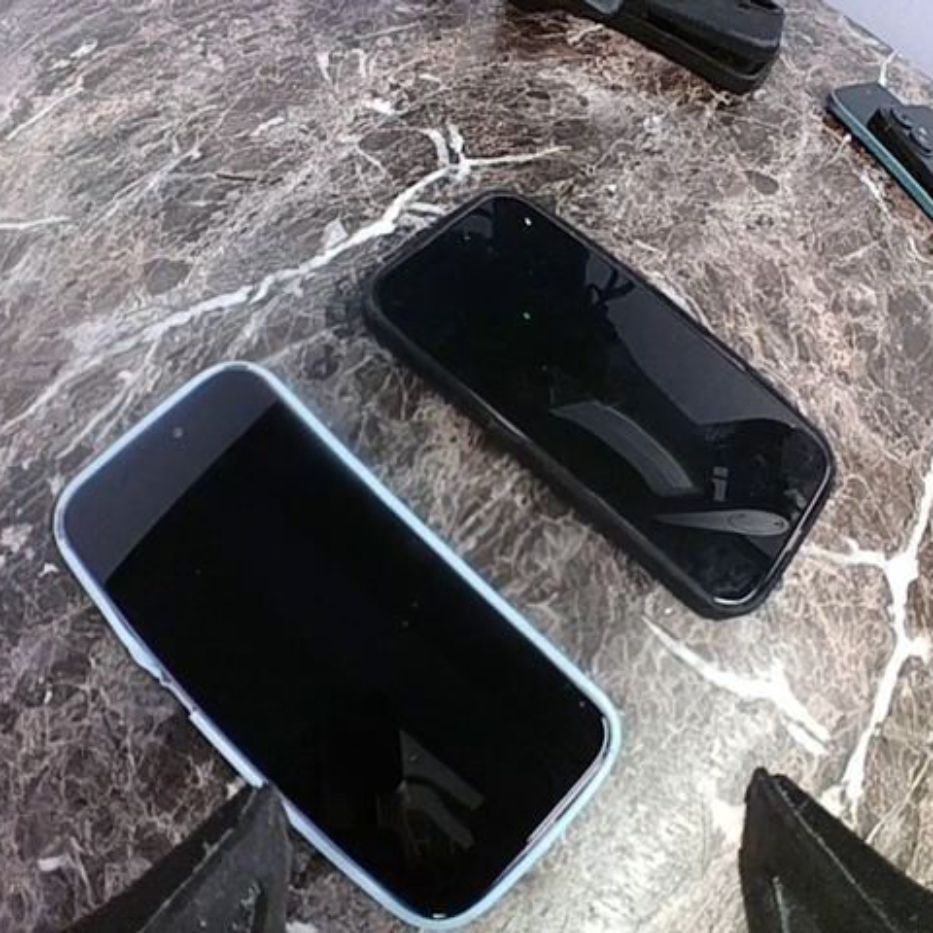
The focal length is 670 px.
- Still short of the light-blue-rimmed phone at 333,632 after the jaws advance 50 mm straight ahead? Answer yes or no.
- yes
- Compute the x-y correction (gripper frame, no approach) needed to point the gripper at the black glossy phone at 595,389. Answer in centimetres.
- The sideways and vertical offset from the gripper's axis to the black glossy phone at 595,389 is 2.5 cm to the right and 2.9 cm up.
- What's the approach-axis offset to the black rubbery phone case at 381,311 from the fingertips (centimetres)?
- I'd say 13.3 cm.
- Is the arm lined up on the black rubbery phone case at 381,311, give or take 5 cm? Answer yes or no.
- no
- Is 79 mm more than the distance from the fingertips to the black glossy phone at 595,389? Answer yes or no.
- no
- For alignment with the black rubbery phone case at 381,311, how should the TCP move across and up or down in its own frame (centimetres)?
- The sideways and vertical offset from the gripper's axis to the black rubbery phone case at 381,311 is 3.9 cm to the left and 5.2 cm up.
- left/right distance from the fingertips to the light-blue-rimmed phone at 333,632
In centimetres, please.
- Roughly 4.3 cm to the left for the light-blue-rimmed phone at 333,632.
